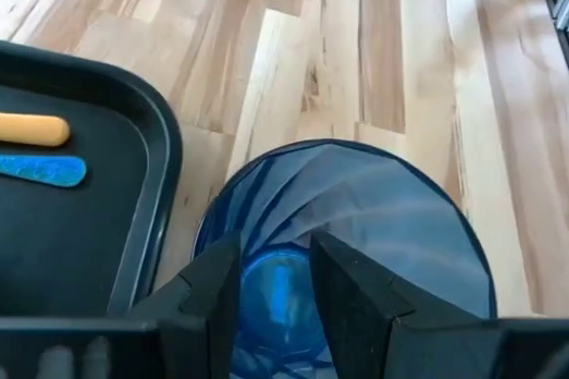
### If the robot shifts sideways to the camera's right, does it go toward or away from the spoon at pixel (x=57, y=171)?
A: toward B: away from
B

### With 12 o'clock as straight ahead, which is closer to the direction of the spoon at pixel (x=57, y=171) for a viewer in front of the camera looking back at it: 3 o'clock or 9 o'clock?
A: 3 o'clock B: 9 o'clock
A

